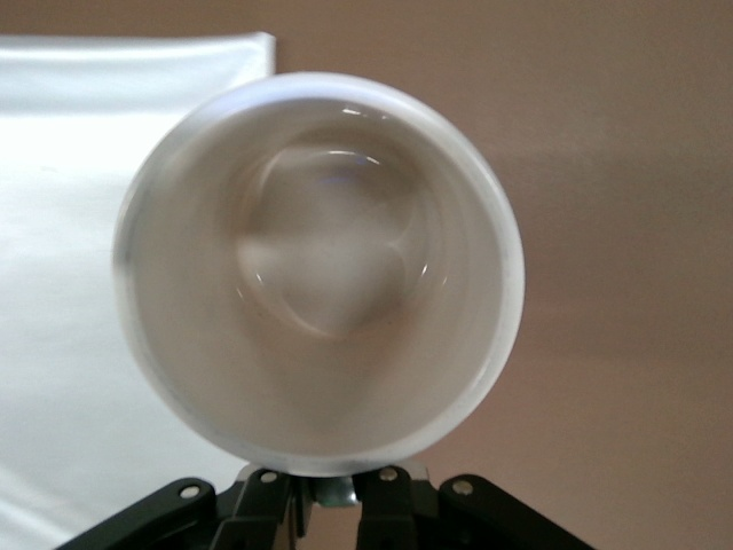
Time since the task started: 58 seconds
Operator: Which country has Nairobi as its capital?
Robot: Kenya
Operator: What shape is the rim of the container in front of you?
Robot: The rim is round.
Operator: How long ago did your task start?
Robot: The task started 58 seconds ago.
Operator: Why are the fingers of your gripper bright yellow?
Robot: They aren't yellow; my gripper's fingers are black.
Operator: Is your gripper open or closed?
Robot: My gripper looks almost closed, with only a narrow gap between its fingers.
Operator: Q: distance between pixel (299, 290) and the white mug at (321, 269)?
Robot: The segment joining pixel (299, 290) and the white mug at (321, 269) has a length of 1.4 cm.
